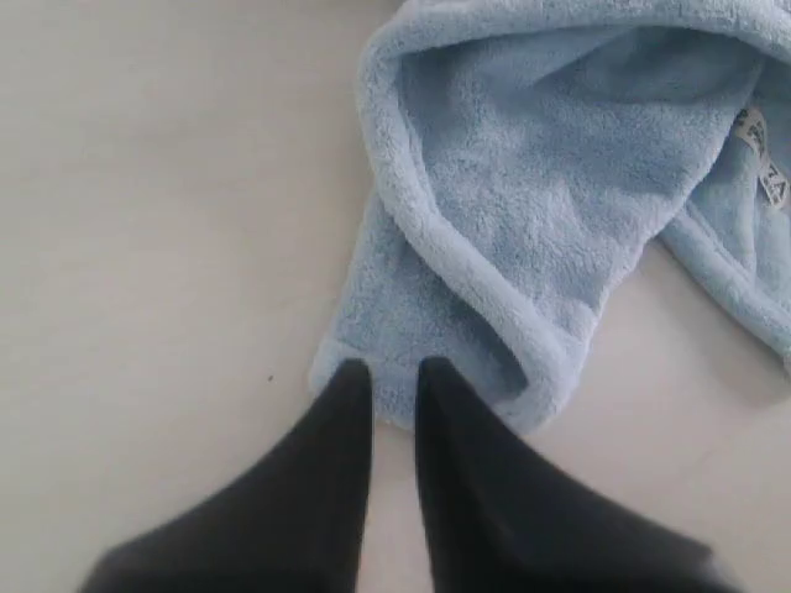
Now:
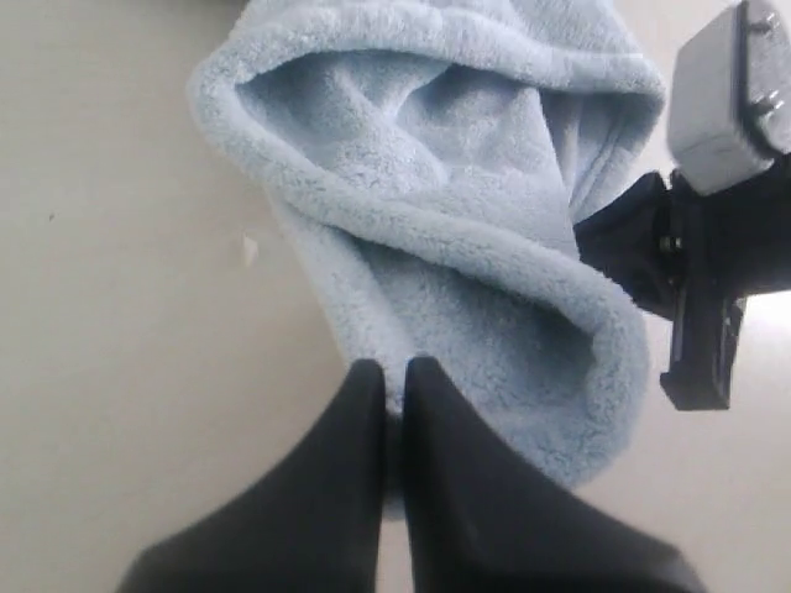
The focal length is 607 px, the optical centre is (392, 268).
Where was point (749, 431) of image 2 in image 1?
out of view
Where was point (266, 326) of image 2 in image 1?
hidden
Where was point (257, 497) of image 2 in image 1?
on the gripper
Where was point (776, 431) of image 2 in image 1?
out of view
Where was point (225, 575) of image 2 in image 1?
on the gripper
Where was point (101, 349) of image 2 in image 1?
hidden
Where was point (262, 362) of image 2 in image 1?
hidden
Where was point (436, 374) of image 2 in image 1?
on the gripper
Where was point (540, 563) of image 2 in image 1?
on the gripper
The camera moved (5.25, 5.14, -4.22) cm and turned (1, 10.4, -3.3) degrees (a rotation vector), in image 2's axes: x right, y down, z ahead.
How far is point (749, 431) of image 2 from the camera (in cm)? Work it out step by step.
Match in image 1: out of view, so can't triangulate
Depth ≈ 35.1 cm
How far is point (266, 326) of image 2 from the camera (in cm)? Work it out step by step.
Match in image 1: hidden, so can't triangulate
Depth ≈ 26.0 cm
